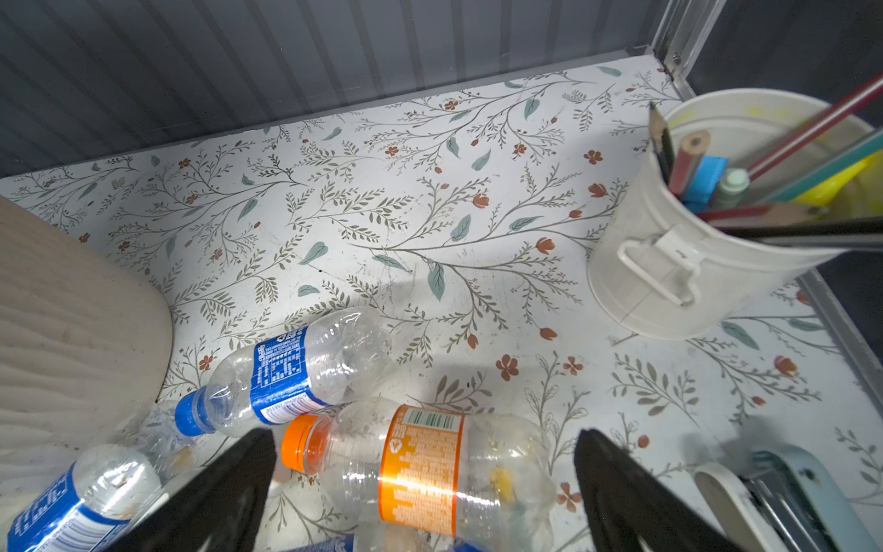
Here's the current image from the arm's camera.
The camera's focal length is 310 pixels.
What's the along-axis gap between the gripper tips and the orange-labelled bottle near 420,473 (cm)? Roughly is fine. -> Around 4 centimetres to go.
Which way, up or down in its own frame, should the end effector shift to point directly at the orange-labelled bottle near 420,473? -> Move the gripper down.
